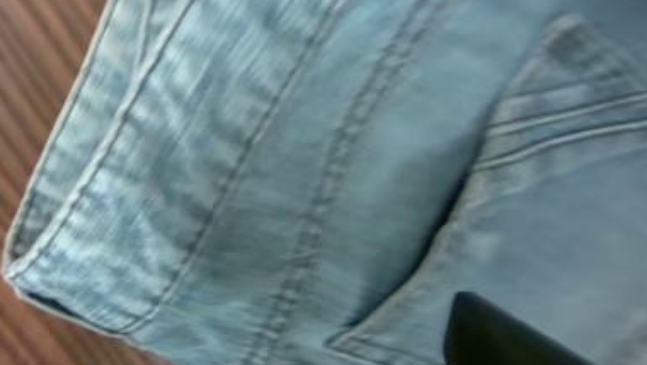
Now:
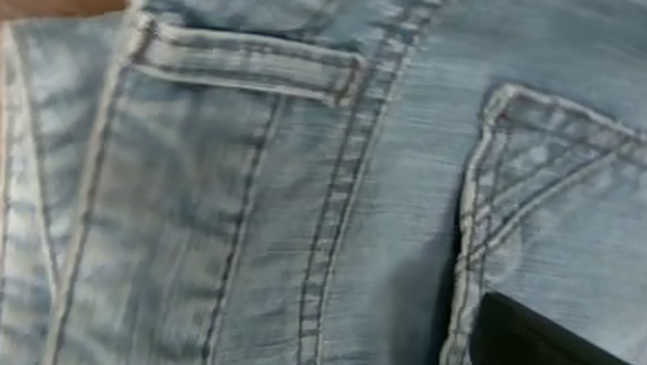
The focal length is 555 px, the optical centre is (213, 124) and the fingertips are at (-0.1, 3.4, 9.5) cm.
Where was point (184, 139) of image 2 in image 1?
out of view
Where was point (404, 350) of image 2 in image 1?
[406, 230]
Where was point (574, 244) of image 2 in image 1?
[584, 193]
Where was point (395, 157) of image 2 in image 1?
[451, 46]
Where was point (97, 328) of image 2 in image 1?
[174, 85]
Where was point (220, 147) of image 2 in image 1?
out of view
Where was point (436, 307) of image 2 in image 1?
[444, 200]
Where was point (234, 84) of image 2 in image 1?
out of view
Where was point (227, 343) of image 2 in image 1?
[266, 150]
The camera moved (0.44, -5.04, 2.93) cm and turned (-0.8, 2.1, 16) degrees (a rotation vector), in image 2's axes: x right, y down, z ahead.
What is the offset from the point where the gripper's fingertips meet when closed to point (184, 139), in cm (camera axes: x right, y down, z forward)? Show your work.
Same point in image 1: out of view, so can't triangulate
Estimated depth ≈ 12.4 cm
Right of the camera = (x − centre x) × depth ÷ focal length = (184 − 213) × 12.4 ÷ 555 = -0.6 cm
Down from the camera = (y − centre y) × depth ÷ focal length = (139 − 124) × 12.4 ÷ 555 = 0.3 cm
From the fingertips = (right, down, depth) − fingertips = (-0.6, 0.3, 12.4) − (-0.1, 3.4, 9.5) = (-0.5, -3.1, 2.9) cm
Between the fingers? no
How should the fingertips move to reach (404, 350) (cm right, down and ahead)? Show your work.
Same point in image 1: (406, 230)
Lens distortion: small
Corrected for the turn = (406, 230) rotated by (0.8, -2.1, -16) degrees = (404, 167)
Disparity in y = 167 − 350 = -183 px
Pixels from centre = 167 − 124 = 43 px
Depth = (focal length × move down − pixels from centre × move ahead) ÷ disparity = (555 × (-5.04) − 43 × 2.93) ÷ (-183) = (-2797.2 − 125.99) ÷ (-183) = -2923.19 ÷ (-183) = 16.0 cm
Right of the camera = (x − centre x) × depth ÷ focal length = (404 − 213) × 16.0 ÷ 555 = 5.5 cm
Down from the camera = (y − centre y) × depth ÷ focal length = (350 − 124) × 16.0 ÷ 555 = 6.5 cm
From the fingertips = (right, down, depth) − fingertips = (5.5, 6.5, 16.0) − (-0.1, 3.4, 9.5) = (5.6, 3.1, 6.5) cm
Between the fingers? no
